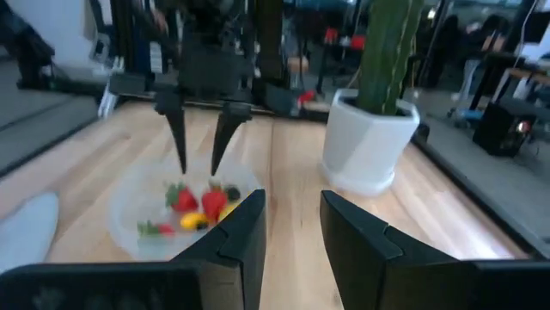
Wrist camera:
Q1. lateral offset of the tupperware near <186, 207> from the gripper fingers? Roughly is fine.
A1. 12 centimeters left.

